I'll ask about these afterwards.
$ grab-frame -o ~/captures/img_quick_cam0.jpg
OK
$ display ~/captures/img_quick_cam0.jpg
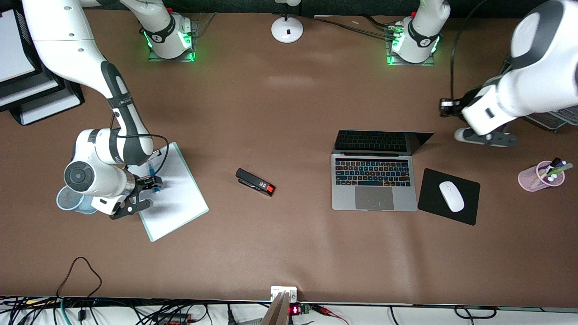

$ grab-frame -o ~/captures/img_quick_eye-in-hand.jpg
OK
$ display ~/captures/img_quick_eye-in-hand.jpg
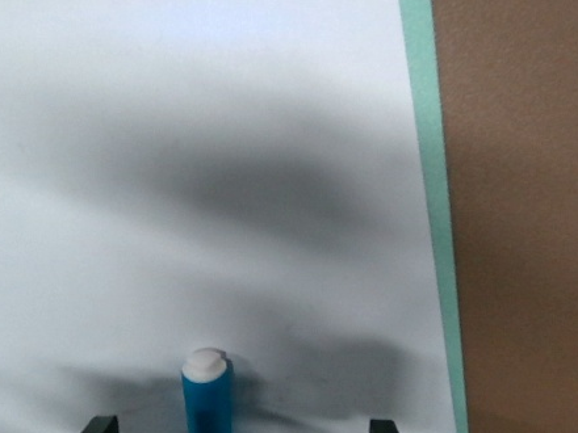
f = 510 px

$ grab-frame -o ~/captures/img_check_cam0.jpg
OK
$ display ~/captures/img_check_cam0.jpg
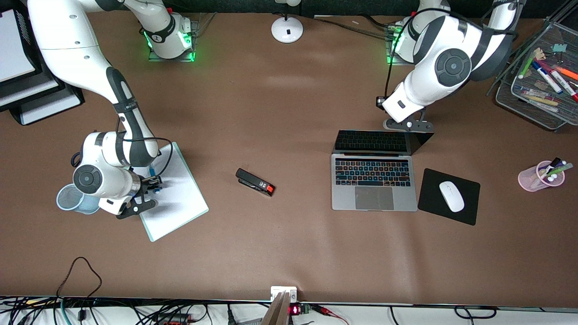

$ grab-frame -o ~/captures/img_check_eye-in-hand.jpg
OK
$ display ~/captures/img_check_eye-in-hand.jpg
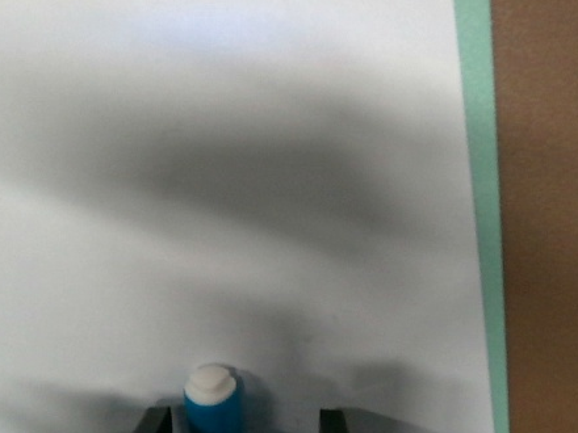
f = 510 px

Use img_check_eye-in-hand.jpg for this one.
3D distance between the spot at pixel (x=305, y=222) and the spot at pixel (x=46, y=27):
0.08 m
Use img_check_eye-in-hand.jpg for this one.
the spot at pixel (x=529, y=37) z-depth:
0.13 m
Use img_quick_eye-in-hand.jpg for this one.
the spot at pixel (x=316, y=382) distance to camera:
0.18 m
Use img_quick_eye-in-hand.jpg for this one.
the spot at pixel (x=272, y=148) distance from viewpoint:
0.16 m
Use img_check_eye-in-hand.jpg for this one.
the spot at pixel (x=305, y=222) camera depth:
0.14 m
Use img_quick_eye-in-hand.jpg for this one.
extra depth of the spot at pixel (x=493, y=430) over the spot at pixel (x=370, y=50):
0.03 m
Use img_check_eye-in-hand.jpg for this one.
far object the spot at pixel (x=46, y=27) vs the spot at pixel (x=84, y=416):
the spot at pixel (x=84, y=416)
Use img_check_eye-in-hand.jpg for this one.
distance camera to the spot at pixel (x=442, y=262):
0.14 m
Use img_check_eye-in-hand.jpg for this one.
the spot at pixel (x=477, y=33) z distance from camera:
0.13 m
